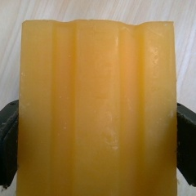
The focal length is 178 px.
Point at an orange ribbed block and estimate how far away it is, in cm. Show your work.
Position in the image: (95, 110)
Edge pixels: (19, 107), (176, 107)
Size in pixels = 176 - 19 = 157 px
True size ~ 6.6 cm
Distance from the camera = focal length * true size / size in pixels = 178 * 6.6 / 157 = 7.5 cm
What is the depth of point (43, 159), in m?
0.073
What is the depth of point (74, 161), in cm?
7.2
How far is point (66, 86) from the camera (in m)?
0.073
